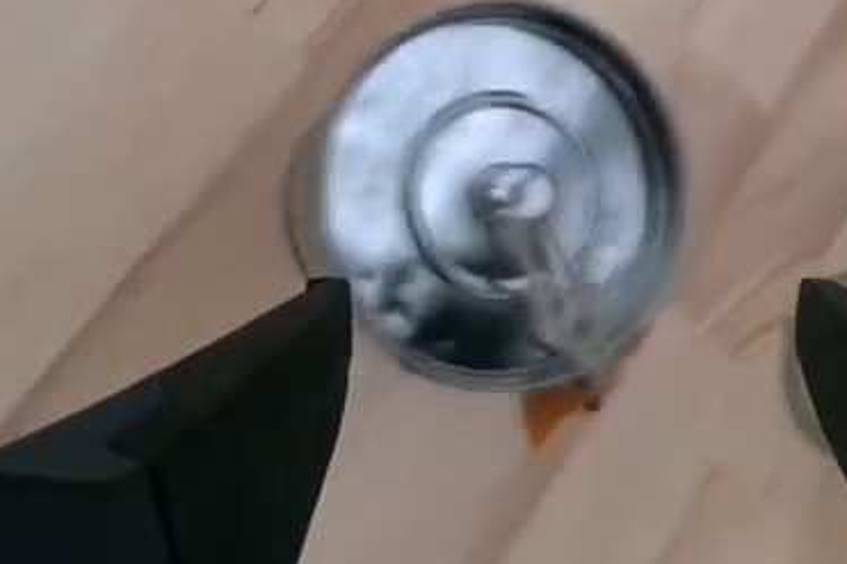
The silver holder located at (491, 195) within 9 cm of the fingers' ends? Yes.
